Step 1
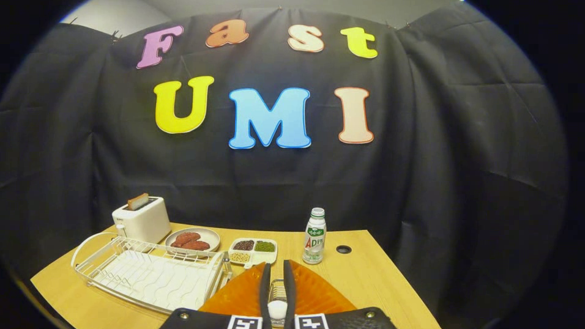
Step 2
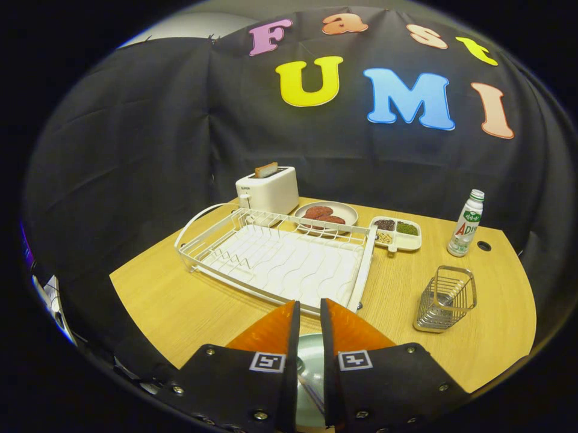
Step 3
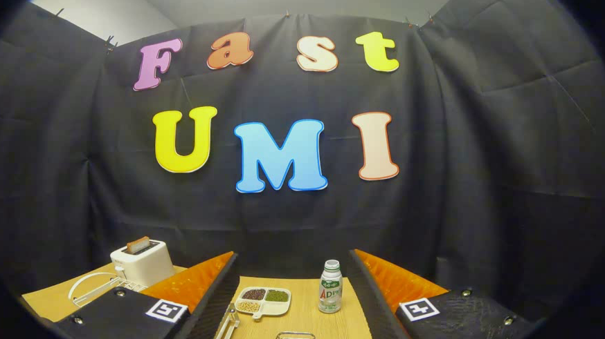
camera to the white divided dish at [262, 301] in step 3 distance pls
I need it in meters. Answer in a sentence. I'd say 0.546 m.
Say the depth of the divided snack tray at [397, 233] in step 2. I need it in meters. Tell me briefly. 0.490 m from the camera.
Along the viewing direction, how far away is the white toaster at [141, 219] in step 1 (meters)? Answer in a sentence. The white toaster at [141, 219] in step 1 sits about 0.476 m away.
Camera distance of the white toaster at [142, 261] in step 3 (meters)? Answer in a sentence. The depth is 0.494 m.
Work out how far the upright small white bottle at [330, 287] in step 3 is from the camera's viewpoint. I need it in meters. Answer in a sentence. That's 0.485 m.
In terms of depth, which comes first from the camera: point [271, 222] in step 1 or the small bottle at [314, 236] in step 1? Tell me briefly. Closer: the small bottle at [314, 236] in step 1
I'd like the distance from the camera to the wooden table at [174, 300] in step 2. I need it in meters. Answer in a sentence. I'd say 0.345 m.
